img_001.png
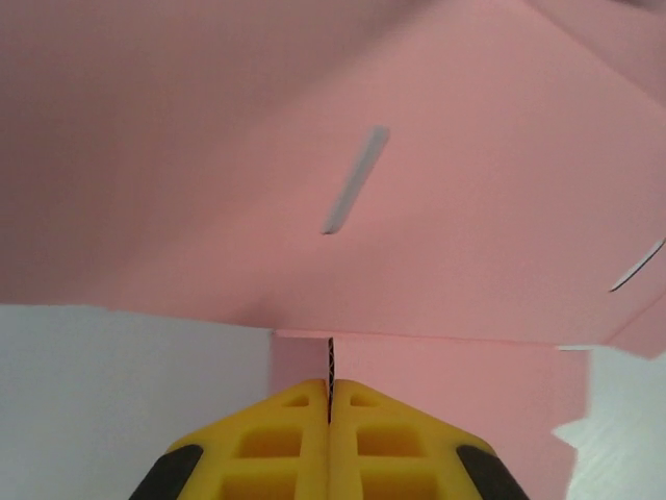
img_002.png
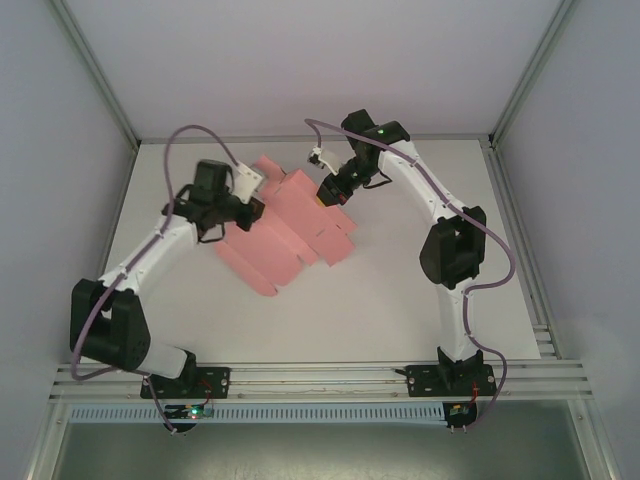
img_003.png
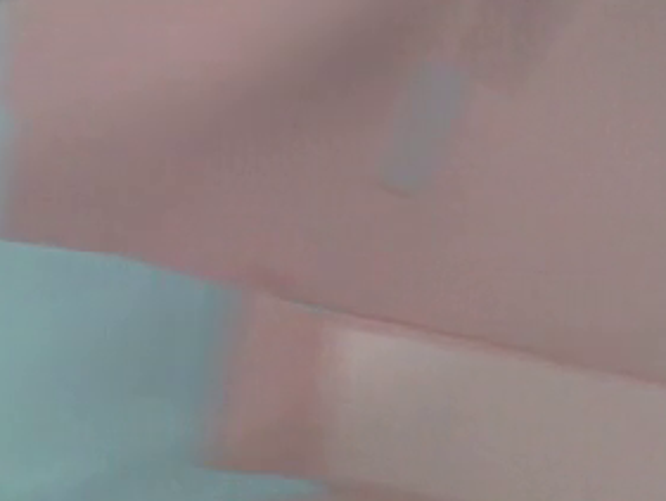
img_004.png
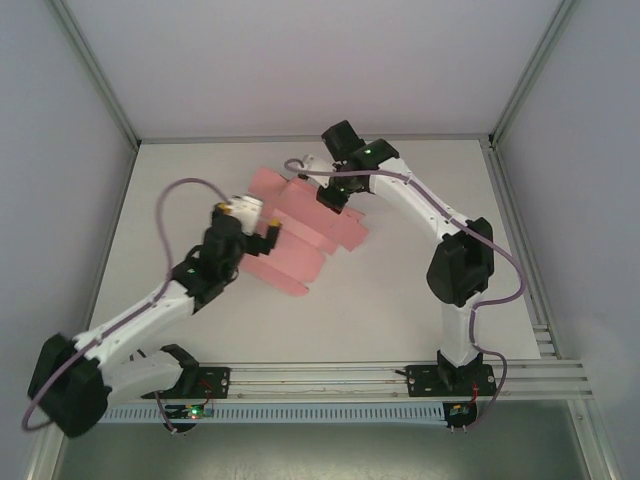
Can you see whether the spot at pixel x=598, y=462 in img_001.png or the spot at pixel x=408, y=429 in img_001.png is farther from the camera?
Comparing the spot at pixel x=598, y=462 in img_001.png with the spot at pixel x=408, y=429 in img_001.png, the object at greater depth is the spot at pixel x=598, y=462 in img_001.png.
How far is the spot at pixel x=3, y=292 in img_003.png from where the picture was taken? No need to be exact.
Relative to the camera, the spot at pixel x=3, y=292 in img_003.png sits at a depth of 36 cm.
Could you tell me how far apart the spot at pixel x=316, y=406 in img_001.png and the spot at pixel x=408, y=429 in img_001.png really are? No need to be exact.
The real-world distance between the spot at pixel x=316, y=406 in img_001.png and the spot at pixel x=408, y=429 in img_001.png is approximately 2 cm.
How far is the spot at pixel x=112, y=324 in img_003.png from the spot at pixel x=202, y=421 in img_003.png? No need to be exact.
The distance separating the spot at pixel x=112, y=324 in img_003.png and the spot at pixel x=202, y=421 in img_003.png is roughly 6 cm.
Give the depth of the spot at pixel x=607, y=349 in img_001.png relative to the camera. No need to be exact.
Seen from the camera, the spot at pixel x=607, y=349 in img_001.png lies at a depth of 27 cm.
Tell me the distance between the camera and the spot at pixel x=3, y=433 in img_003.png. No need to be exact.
The distance from the camera to the spot at pixel x=3, y=433 in img_003.png is 33 cm.
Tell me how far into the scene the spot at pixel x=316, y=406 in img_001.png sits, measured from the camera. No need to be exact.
The photo places the spot at pixel x=316, y=406 in img_001.png at a depth of 8 cm.
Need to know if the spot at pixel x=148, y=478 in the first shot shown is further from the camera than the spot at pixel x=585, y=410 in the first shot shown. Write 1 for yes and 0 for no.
0
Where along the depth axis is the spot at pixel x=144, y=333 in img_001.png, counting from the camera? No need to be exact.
The distance between the lens and the spot at pixel x=144, y=333 in img_001.png is 26 cm.
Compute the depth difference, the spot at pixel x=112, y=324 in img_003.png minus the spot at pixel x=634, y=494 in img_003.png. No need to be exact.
Taking the spot at pixel x=634, y=494 in img_003.png as the reference, the spot at pixel x=112, y=324 in img_003.png is farther away by 6 cm.
